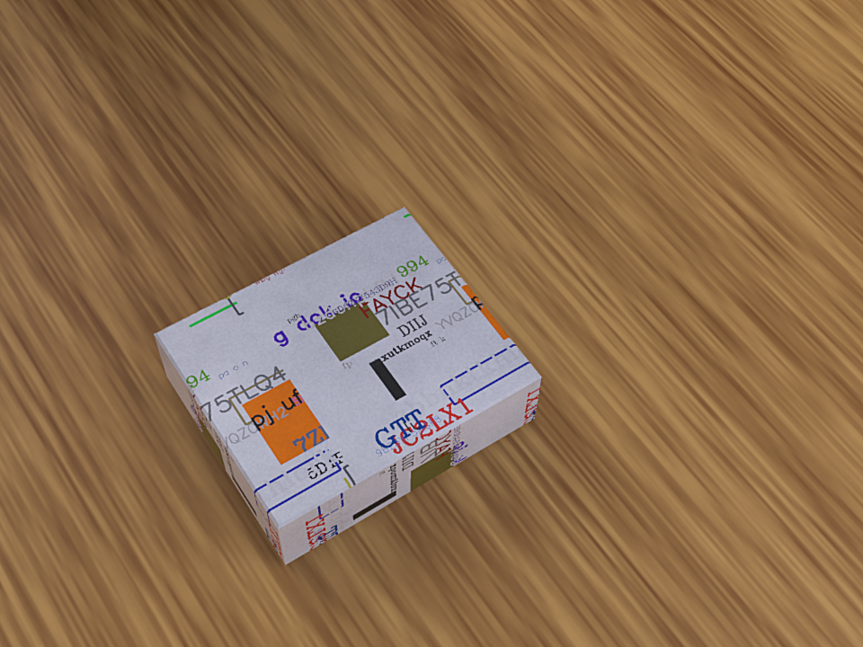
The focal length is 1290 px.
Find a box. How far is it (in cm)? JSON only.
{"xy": [347, 381], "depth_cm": 36.4}
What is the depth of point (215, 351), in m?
0.368
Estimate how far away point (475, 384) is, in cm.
36.4
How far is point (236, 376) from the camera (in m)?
0.364
